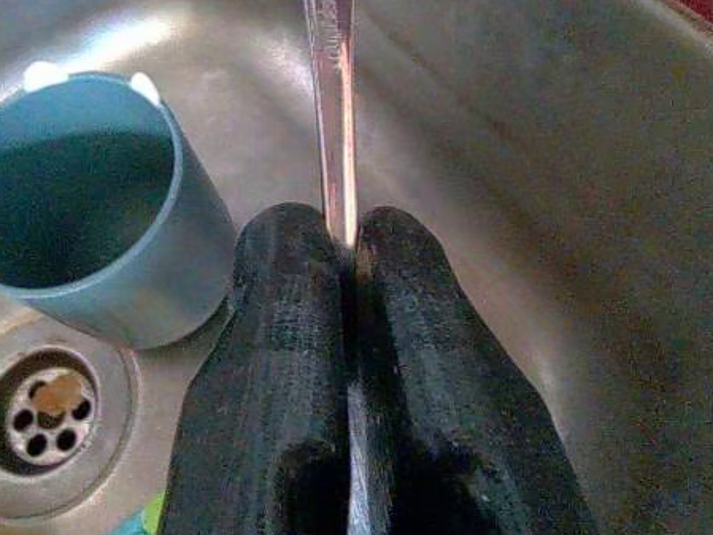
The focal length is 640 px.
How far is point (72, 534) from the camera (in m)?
0.248
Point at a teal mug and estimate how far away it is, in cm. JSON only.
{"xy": [127, 270], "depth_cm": 18.5}
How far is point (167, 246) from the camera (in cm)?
19.4
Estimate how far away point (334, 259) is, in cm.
8.5
